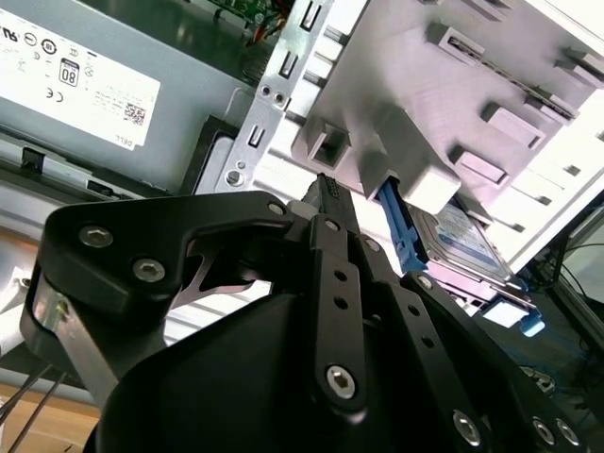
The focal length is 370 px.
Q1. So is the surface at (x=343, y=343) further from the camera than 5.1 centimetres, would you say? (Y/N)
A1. Y

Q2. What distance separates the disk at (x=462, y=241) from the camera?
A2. approximately 29.8 centimetres

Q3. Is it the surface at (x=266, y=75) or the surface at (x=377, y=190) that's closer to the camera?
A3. the surface at (x=266, y=75)

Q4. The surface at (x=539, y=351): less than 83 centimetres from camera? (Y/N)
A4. N

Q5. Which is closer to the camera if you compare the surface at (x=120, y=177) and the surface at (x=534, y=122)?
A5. the surface at (x=120, y=177)

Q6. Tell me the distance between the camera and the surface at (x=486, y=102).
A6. approximately 33.7 centimetres

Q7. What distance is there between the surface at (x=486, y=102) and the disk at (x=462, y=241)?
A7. approximately 13.6 centimetres

